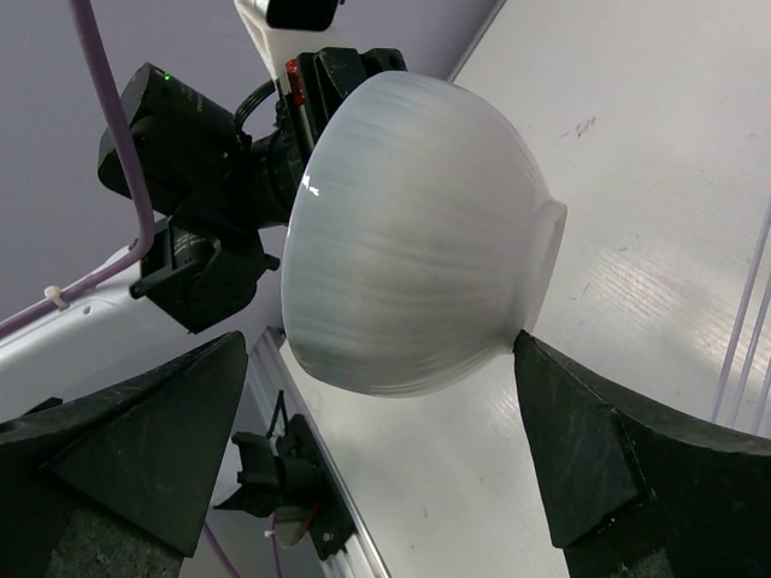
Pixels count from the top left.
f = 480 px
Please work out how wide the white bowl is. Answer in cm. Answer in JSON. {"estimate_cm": 8.1}
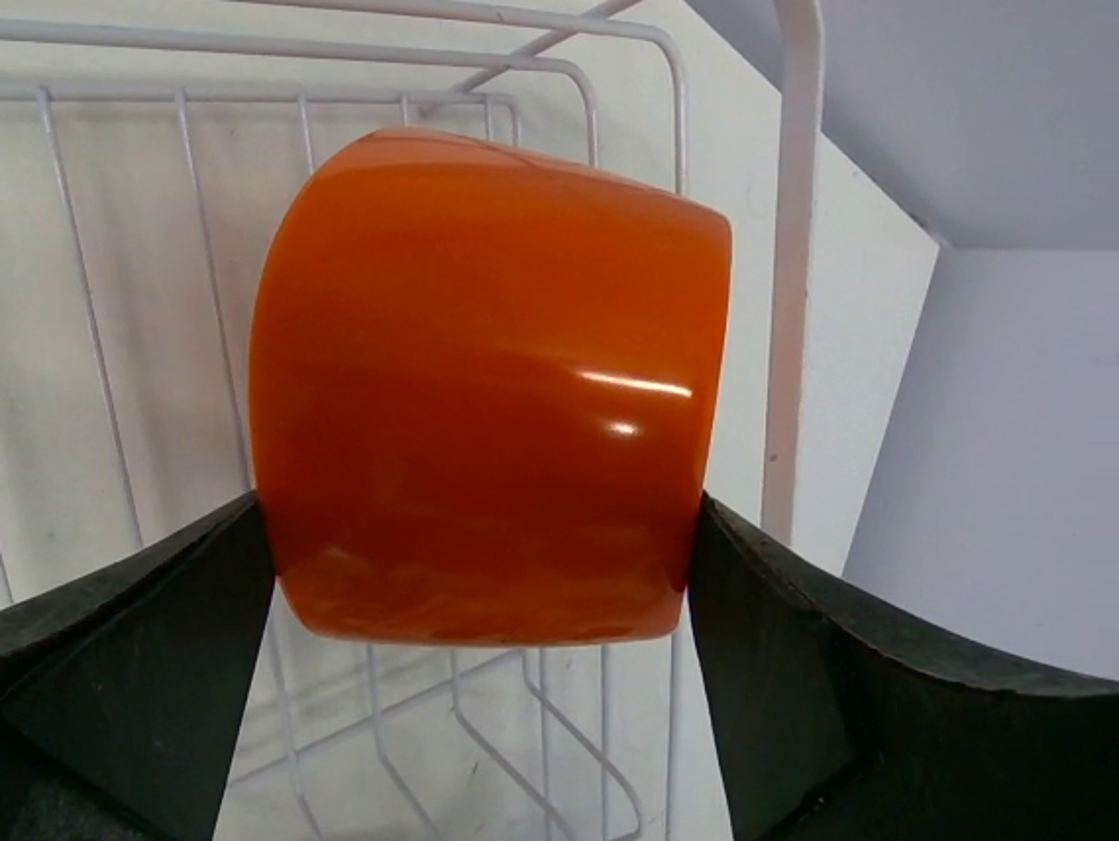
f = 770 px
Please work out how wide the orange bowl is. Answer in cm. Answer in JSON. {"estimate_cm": 7.8}
